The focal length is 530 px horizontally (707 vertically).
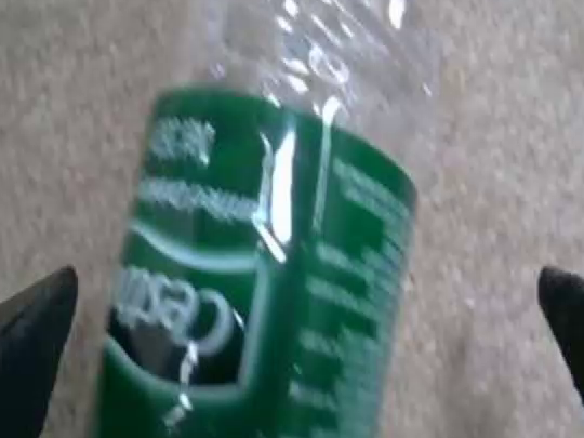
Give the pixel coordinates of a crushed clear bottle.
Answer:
[271, 322]

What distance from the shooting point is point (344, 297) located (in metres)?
0.114

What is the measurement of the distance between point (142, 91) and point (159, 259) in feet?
0.214

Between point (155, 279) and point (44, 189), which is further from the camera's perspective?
point (44, 189)

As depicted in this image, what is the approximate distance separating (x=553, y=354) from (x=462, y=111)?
0.205 ft

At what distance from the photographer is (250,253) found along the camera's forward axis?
0.109 meters

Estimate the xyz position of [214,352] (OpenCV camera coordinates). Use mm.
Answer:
(-16, 20, 105)

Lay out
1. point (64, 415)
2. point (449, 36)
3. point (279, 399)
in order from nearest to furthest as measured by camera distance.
point (279, 399) < point (64, 415) < point (449, 36)

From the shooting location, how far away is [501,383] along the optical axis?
15.9cm

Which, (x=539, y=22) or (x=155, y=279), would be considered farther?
(x=539, y=22)

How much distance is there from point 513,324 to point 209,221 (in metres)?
0.102

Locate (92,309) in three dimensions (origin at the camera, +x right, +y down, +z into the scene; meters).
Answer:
(-0.059, 0.020, 0.149)

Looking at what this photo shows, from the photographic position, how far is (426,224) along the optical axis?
165mm

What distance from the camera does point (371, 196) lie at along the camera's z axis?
11.9cm

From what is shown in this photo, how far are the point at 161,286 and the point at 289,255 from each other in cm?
2.7

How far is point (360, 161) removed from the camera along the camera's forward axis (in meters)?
0.117

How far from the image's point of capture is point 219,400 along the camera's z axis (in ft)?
0.335

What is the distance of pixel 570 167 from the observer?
0.172 meters
